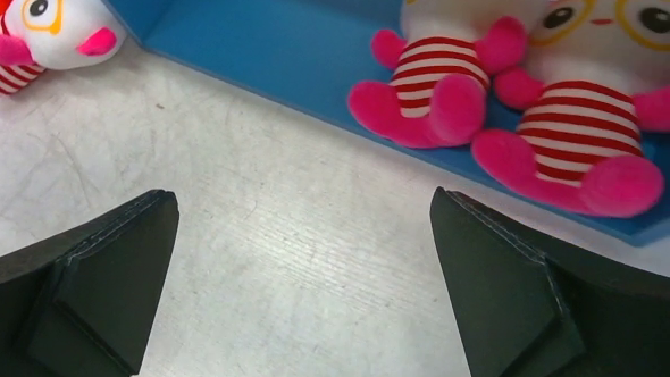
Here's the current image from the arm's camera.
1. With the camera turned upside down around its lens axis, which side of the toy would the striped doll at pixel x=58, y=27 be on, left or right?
right
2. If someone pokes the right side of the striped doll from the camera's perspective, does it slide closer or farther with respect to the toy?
farther
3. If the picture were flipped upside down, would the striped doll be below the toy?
yes
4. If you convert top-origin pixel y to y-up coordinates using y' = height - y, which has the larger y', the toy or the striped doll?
the striped doll
